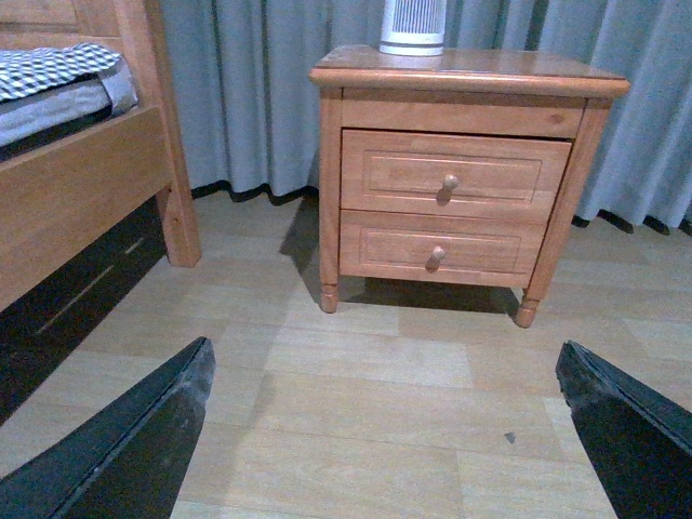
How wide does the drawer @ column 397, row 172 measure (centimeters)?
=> Probably around 13.5cm.
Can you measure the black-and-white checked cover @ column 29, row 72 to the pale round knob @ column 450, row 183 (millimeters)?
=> Around 642mm, point to point.
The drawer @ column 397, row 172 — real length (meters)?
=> I'd say 0.361m.
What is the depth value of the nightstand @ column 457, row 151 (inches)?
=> Its depth is about 27.4in.
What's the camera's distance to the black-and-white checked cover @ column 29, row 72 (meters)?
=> 0.599m from the camera.
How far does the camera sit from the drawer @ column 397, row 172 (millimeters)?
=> Roughly 723mm.
